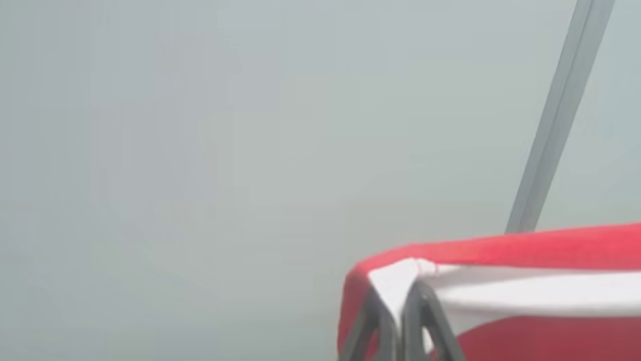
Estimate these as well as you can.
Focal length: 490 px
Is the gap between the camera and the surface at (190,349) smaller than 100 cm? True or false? True
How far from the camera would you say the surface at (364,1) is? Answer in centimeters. 39.4
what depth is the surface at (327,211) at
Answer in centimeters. 44.5
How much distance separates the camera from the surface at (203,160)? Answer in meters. 0.397
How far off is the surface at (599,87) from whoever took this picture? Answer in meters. 0.510
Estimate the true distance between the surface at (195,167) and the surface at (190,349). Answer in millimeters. 167
